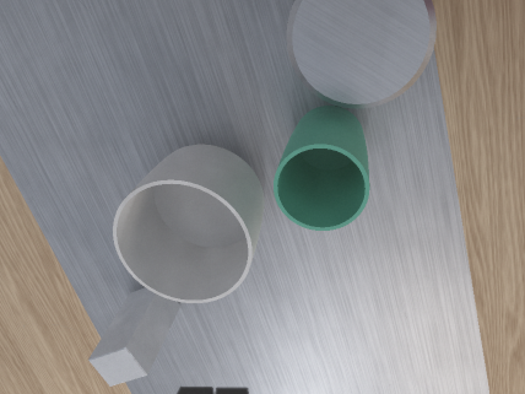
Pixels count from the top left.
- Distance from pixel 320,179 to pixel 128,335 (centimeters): 18
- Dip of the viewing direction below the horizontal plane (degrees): 62
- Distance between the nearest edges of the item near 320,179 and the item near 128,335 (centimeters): 16
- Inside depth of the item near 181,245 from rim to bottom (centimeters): 7
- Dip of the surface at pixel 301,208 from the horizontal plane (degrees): 89
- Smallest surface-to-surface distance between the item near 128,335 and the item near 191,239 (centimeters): 5
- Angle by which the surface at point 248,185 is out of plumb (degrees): 3
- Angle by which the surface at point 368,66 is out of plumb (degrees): 90
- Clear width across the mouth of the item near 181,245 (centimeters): 9
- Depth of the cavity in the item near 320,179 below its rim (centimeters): 8
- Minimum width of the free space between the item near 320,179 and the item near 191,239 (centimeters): 3
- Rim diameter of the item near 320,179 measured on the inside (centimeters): 5
